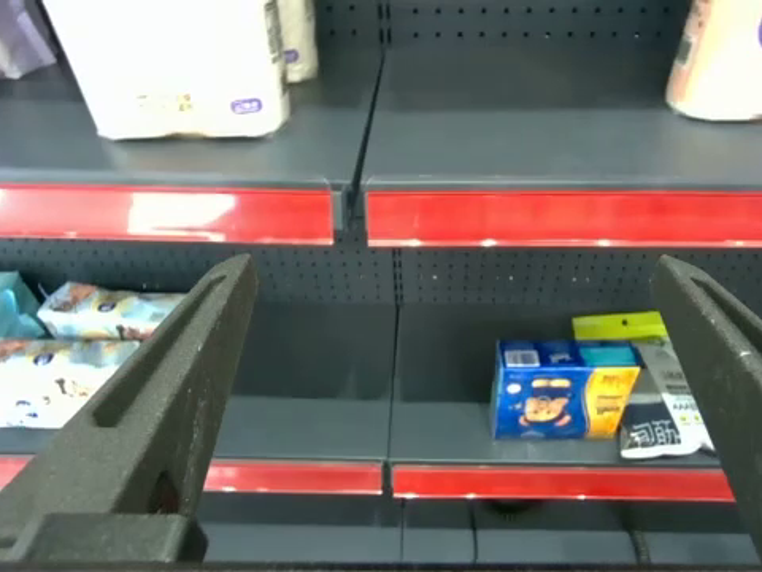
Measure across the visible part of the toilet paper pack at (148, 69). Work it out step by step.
Actual span ≈ 17.1 cm
Edge pixels: (73, 69), (283, 69)
Span in pixels = 283 - 73 = 210 px
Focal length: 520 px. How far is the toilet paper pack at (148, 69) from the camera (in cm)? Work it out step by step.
Depth = focal length · actual span / span in pixels = 520 · 17.1 / 210 = 42.3 cm
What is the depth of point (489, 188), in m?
0.379
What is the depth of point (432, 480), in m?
0.680
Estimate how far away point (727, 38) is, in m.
0.410
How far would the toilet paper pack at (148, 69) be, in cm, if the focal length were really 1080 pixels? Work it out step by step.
Depth = focal length · actual span / span in pixels = 1080 · 17.1 / 210 = 87.9 cm
